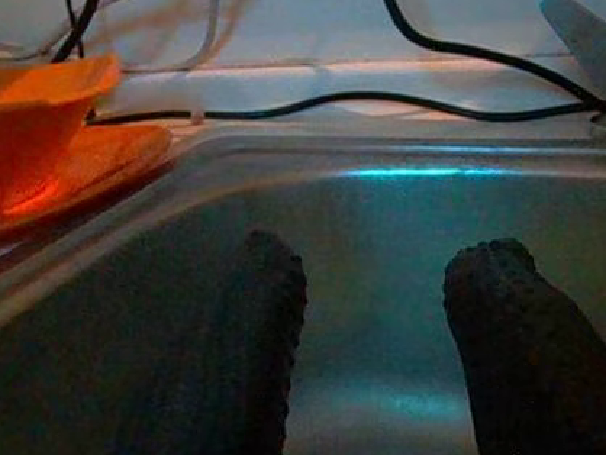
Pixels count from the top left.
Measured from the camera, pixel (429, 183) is 323 mm away.
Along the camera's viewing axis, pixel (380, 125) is 372 mm out.
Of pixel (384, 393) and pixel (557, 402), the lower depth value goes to pixel (557, 402).
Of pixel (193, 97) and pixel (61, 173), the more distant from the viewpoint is pixel (193, 97).
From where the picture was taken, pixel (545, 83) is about 354 mm away.
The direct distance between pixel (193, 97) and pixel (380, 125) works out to 157 mm.
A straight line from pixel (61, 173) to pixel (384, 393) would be 232 mm long.
